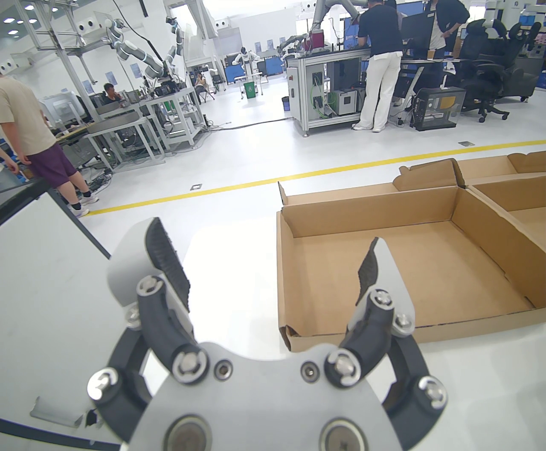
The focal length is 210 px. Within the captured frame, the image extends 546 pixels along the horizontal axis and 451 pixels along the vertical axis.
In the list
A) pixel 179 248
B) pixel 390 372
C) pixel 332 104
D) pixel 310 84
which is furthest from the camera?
pixel 332 104

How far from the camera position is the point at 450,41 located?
7.102 ft

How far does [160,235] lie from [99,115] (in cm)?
447.6

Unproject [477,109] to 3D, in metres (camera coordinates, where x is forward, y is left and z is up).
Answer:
(2.758, -3.167, 1.783)

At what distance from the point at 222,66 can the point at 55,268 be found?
7119 millimetres

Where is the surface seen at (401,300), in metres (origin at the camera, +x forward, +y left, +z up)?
(0.083, -0.057, -0.030)

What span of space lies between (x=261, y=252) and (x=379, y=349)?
1.101 ft

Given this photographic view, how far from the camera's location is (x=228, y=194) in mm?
2047

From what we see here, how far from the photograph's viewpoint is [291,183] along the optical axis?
1.995 m

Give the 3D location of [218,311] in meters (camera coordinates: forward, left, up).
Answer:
(0.312, 0.074, -0.129)

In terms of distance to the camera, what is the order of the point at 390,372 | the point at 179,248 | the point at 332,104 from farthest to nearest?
the point at 332,104 → the point at 179,248 → the point at 390,372

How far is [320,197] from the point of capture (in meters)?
0.577

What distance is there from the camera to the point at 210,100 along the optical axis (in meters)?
5.798

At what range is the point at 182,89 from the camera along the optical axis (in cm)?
338.4

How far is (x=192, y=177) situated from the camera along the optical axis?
8.315 ft

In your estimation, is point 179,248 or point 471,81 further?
point 471,81

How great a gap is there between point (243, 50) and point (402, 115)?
4.477m

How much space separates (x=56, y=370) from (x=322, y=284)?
1.758 feet

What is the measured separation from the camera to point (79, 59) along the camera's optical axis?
313.1 cm

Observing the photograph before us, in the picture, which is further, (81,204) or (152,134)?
(152,134)

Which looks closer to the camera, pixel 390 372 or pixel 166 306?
pixel 166 306

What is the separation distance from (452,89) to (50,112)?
5.312m

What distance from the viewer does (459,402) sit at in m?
0.179
